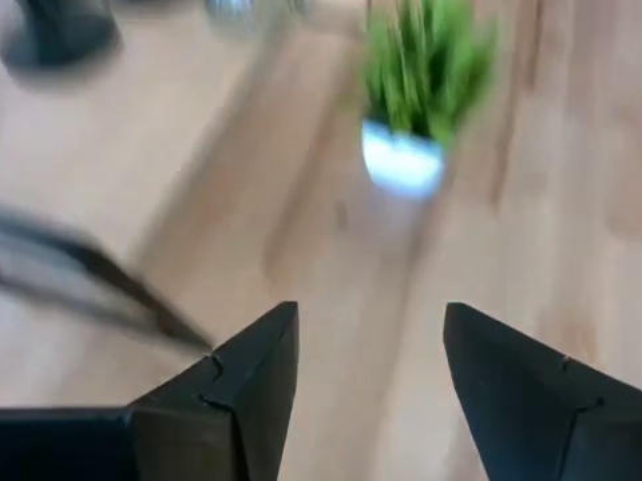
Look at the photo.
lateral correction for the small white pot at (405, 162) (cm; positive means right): 4.4
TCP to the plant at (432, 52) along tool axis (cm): 20.5
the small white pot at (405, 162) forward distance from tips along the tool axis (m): 0.239
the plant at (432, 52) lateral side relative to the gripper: right
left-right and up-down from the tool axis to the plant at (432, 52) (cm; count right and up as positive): [5.2, 7.7]
